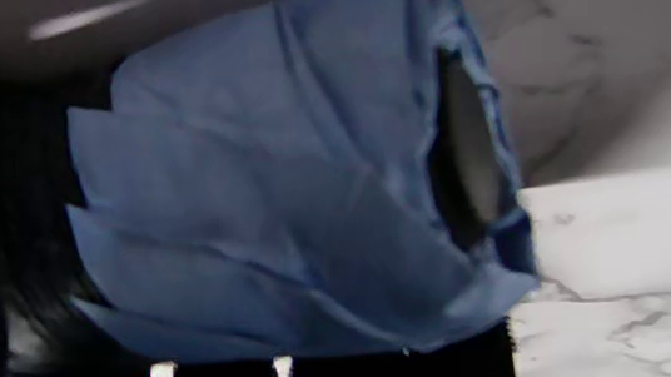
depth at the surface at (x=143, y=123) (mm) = 83
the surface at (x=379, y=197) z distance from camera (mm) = 75
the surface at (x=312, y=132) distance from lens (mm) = 76
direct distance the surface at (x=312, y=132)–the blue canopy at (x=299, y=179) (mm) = 5
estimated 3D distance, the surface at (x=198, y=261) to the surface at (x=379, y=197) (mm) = 23
